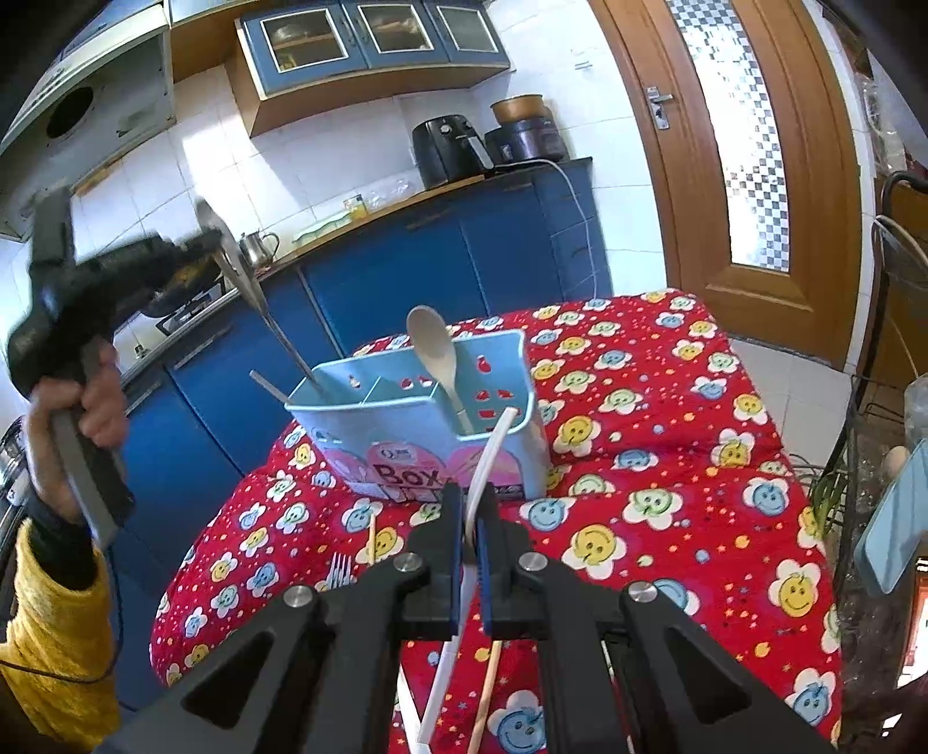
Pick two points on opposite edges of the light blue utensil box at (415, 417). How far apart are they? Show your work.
Physical size: about 12.3 cm
Edge pixels: (404, 347), (429, 501)
Size in pixels = sqrt((429 - 404)^2 + (501 - 347)^2) = 156 px
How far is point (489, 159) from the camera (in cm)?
102.6
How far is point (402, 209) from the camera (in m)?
0.808
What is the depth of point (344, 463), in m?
0.280
